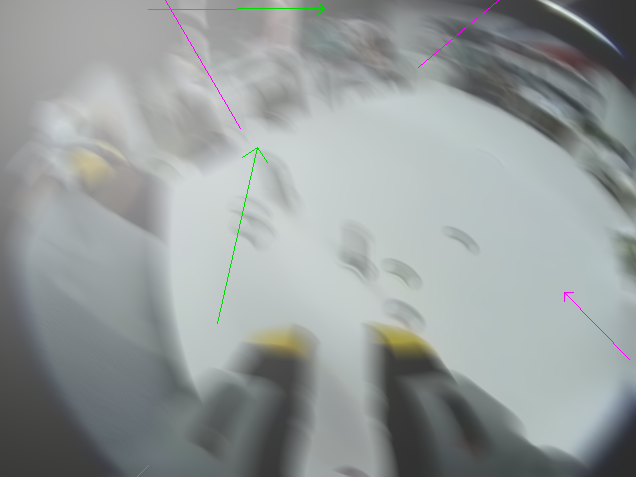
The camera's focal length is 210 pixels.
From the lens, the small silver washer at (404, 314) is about 17.1 centimeters away.
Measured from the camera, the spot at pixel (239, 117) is 160.3 centimeters away.
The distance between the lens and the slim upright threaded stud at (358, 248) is 17.0 centimeters.
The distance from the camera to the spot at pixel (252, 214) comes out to 26.7 centimeters.
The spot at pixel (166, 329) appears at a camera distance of 19.1 centimeters.
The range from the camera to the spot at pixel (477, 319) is 15.5 centimeters.
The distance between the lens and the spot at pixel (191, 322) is 18.0 centimeters.
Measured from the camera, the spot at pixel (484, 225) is 22.0 centimeters away.
